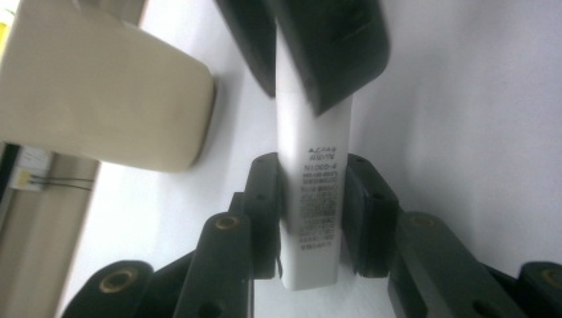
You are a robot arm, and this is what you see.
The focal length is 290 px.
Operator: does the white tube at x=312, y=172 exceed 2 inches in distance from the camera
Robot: yes
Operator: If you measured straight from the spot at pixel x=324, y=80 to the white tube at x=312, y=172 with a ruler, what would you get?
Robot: 2.8 centimetres
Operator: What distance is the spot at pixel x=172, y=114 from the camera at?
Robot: 18.0 centimetres
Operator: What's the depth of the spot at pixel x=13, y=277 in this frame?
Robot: 114.2 centimetres
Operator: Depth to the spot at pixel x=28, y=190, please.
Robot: 118.4 centimetres
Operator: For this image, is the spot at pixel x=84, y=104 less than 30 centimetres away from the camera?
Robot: yes
